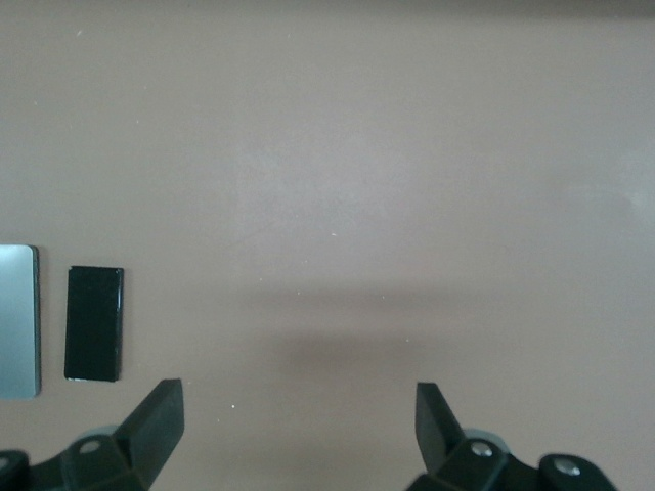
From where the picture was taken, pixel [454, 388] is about 55.1 centimeters away.
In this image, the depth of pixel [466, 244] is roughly 54.1 centimeters.
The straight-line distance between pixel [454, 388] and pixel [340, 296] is 20.7 centimeters.
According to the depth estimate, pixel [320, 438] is 55.4 centimeters from the camera.
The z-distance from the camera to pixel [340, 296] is 54.4 centimeters.
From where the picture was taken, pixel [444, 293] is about 54.4 centimeters away.
